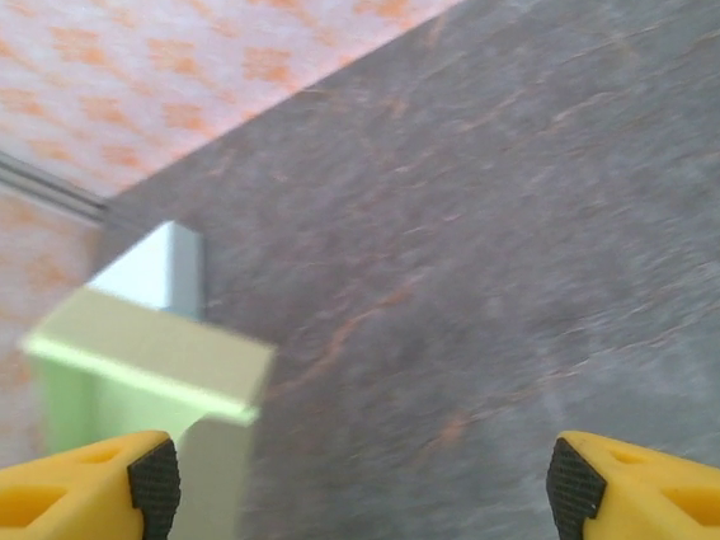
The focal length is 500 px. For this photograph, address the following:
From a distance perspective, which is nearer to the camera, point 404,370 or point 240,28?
point 404,370

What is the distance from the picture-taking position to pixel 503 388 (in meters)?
0.29

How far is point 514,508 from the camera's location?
10.35 inches

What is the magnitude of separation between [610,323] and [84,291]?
26.8 cm

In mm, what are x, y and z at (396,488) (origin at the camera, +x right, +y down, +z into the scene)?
(23, 135, 307)

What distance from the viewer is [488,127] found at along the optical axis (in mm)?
354

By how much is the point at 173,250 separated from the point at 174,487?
43.3 cm

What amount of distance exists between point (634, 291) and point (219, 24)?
415mm

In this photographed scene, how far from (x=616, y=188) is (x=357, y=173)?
20.7 centimetres

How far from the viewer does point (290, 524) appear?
1.136 ft

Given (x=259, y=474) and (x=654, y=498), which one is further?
(x=259, y=474)

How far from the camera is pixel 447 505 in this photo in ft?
0.94

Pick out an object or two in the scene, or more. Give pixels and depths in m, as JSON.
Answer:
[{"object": "blue box", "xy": [153, 264], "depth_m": 0.497}, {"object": "paper box", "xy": [140, 347], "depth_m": 0.220}]

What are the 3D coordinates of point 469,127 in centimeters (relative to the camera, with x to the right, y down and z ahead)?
(8.0, -10.5, 36.5)

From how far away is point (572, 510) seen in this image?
84 millimetres

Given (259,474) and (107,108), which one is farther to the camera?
(107,108)

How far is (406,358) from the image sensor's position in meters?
0.33

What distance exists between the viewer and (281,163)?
494 mm
